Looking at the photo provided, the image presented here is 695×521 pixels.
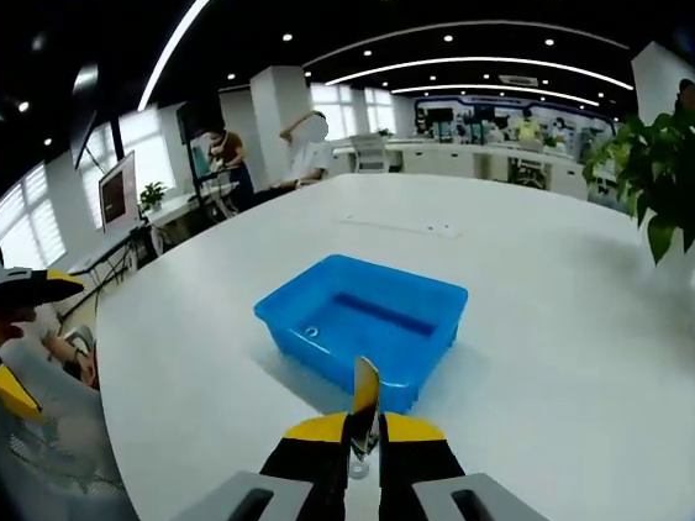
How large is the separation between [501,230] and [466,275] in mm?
196

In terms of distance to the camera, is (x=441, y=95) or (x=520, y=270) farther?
(x=441, y=95)

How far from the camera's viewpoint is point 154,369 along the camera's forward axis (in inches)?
9.53

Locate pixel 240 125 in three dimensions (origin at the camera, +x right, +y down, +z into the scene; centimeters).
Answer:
(-178.1, -225.7, 363.6)

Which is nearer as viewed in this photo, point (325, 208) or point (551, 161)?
point (325, 208)

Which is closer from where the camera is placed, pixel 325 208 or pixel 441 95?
pixel 325 208

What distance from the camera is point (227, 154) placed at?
2.108 metres

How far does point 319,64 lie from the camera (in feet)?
11.203

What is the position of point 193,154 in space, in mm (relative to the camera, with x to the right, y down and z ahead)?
(-1062, -747, 1465)

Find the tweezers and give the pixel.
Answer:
[364,398]

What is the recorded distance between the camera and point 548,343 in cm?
19.5

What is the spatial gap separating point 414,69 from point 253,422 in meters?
5.445

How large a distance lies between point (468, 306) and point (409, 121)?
259.08 inches

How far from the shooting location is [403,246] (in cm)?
42.8

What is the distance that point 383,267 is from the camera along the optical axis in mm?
266

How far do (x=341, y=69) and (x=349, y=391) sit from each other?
16.319 ft

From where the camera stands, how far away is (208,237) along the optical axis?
2.247 feet

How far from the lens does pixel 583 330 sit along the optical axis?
0.194 m
